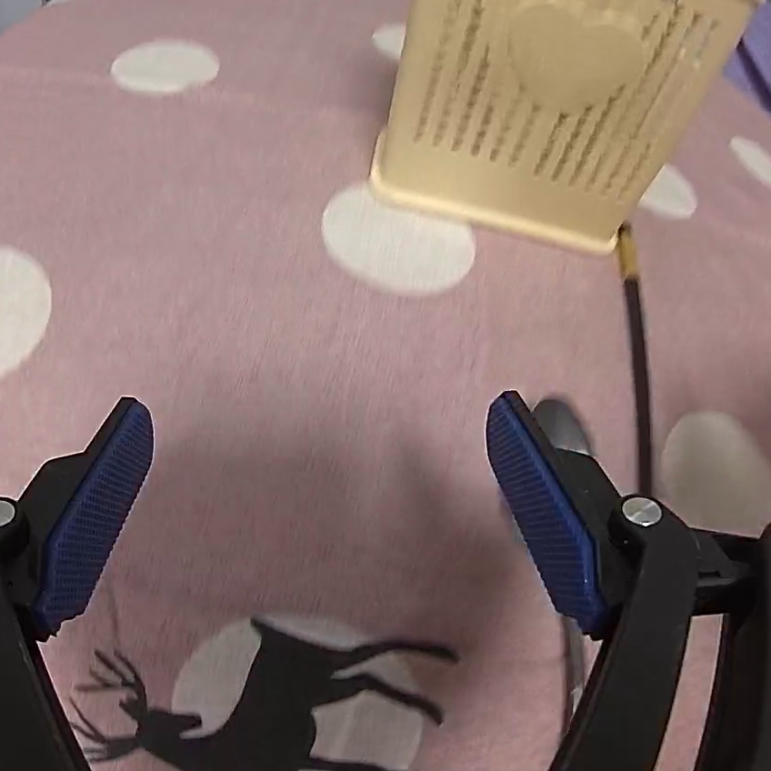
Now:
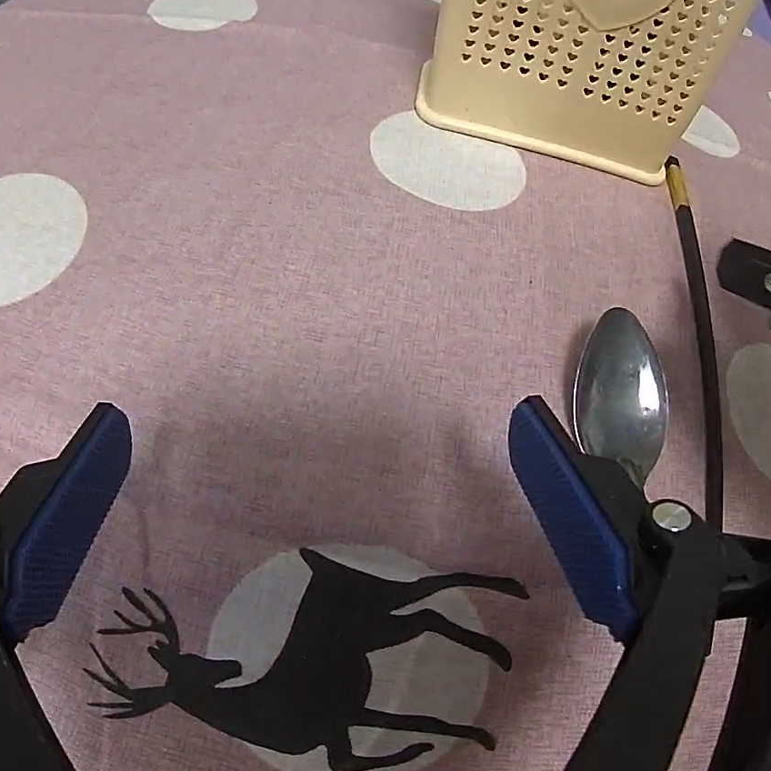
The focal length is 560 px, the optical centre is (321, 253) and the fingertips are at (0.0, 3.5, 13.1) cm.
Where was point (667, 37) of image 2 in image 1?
[620, 116]
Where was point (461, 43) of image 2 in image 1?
[414, 123]
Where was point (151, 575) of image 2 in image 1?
[120, 640]
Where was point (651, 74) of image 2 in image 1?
[603, 152]
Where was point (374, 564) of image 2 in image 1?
[317, 633]
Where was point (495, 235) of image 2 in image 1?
[441, 316]
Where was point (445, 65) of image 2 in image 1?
[399, 143]
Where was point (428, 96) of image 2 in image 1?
[382, 172]
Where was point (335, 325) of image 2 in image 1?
[284, 412]
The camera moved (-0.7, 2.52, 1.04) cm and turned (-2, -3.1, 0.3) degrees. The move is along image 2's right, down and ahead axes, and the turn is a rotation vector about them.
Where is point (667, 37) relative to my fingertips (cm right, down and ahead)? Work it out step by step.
Same point in image 1: (620, 116)
Lens distortion: too large to triangulate
Depth by eye ~ 19.1 cm
Right of the camera ~ 14.7 cm
Down from the camera ~ -9.1 cm
Offset = (right, down, depth) - fingertips = (14.7, -9.1, 19.1) - (0.0, 3.5, 13.1) = (14.7, -12.6, 6.0) cm
Between the fingers? no
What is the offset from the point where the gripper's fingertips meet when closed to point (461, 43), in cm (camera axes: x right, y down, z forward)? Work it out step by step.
Same point in image 1: (414, 123)
Lens distortion: too large to triangulate
Depth by eye ~ 22.4 cm
Right of the camera ~ 6.0 cm
Down from the camera ~ -9.1 cm
Offset = (right, down, depth) - fingertips = (6.0, -9.1, 22.4) - (0.0, 3.5, 13.1) = (6.0, -12.6, 9.3) cm
Between the fingers? no
